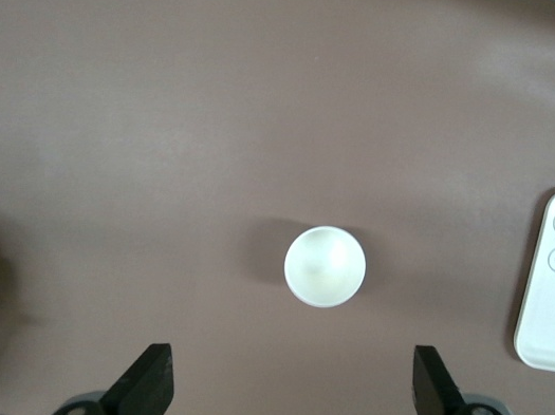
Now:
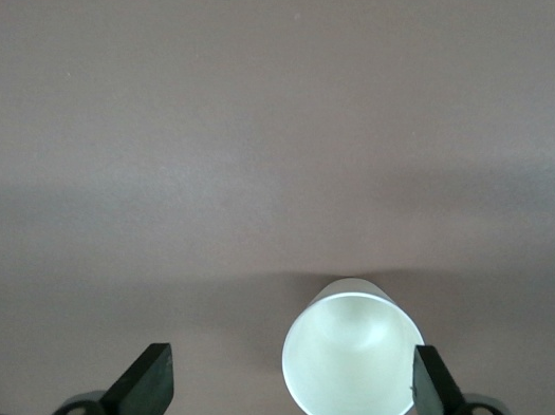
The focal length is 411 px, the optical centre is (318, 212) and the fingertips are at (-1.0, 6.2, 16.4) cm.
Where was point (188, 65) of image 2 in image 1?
[238, 74]
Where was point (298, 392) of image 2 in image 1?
[296, 284]
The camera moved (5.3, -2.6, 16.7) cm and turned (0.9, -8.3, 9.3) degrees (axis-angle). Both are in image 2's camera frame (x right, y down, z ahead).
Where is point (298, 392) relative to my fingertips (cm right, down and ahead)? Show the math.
Match in image 1: (296, 284)
Lens distortion: small
Corrected for the turn = (296, 284) rotated by (-0.9, 8.3, -9.3) degrees = (368, 289)
Parallax in y = 289 - 392 = -103 px
Pixels from centre = 289 - 212 = 77 px
Depth = (focal length × move down - pixels from centre × move ahead) / parallax = (411 × (-2.6) - 77 × 16.7) / (-103) = (-1068.6 - 1285.9) / (-103) = -2354.5 / (-103) = 22.9 cm
Right of the camera = (x - centre x) × depth / focal length = (298 - 318) × 22.9 / 411 = -1.1 cm
Down from the camera = (y - centre y) × depth / focal length = (392 - 212) × 22.9 / 411 = 10.0 cm
From the fingertips = (right, down, depth) - fingertips = (-1.1, 10.0, 22.9) - (-1.0, 6.2, 16.4) = (-0.1, 3.8, 6.5) cm
Between the fingers? no
